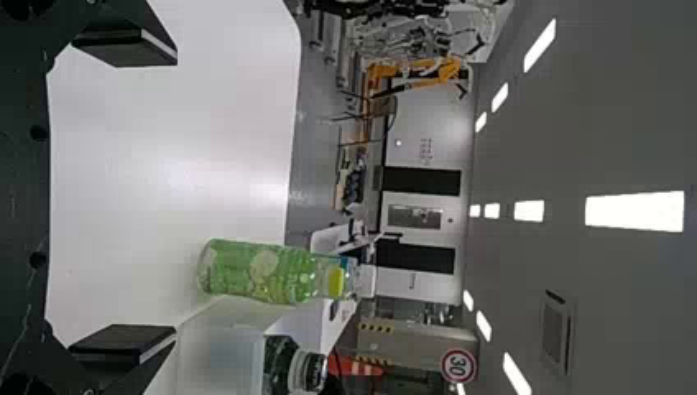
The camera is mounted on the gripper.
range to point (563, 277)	393 cm
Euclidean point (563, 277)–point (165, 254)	450 cm
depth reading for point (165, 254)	33 cm
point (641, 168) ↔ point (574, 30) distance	233 cm
